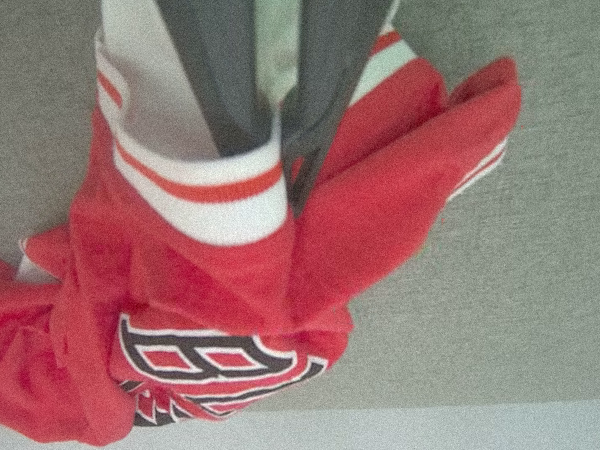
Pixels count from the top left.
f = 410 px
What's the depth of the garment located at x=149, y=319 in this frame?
about 5.3 inches

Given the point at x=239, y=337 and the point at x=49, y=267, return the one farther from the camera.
the point at x=49, y=267

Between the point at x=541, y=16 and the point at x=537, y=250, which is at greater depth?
the point at x=537, y=250

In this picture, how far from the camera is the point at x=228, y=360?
about 5.0 inches

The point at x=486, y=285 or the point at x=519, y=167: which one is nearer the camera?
the point at x=519, y=167

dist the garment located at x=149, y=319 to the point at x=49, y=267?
about 2.7 inches

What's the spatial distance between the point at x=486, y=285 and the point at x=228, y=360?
about 5.6 inches

